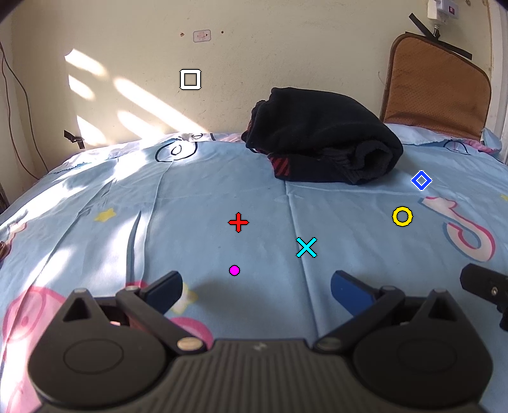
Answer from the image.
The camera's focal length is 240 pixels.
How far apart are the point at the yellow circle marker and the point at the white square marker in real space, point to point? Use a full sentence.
The segment joining the point at the yellow circle marker and the point at the white square marker has a length of 430 mm.
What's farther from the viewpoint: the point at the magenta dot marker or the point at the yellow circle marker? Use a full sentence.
Measured from the camera, the farther of the point at the magenta dot marker and the point at the yellow circle marker is the point at the yellow circle marker.
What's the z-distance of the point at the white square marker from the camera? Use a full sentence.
The point at the white square marker sits 392 mm from the camera.
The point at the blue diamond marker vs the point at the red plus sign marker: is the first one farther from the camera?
Yes
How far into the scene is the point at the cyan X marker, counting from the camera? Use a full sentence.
Relative to the camera, the point at the cyan X marker sits at a depth of 185 mm.
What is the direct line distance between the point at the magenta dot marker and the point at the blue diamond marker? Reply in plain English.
Straight-line distance, the point at the magenta dot marker to the point at the blue diamond marker: 277 mm.
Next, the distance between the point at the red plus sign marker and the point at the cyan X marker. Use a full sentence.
As the crow flies, the point at the red plus sign marker to the point at the cyan X marker is 66 mm.
